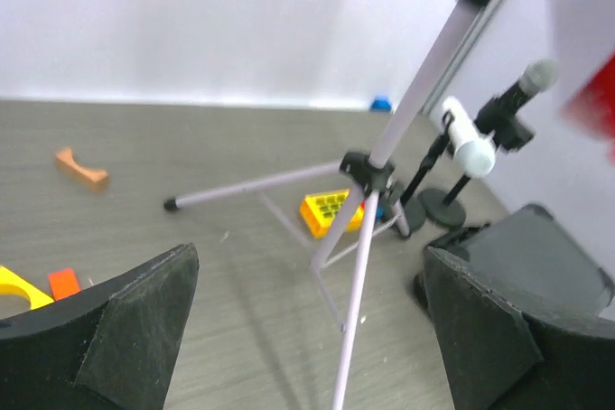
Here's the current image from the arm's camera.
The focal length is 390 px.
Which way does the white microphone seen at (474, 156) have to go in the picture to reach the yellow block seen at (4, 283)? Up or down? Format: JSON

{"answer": "down"}

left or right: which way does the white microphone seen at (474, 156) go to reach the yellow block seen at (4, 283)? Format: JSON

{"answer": "left"}

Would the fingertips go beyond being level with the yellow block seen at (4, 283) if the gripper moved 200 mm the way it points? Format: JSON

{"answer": true}

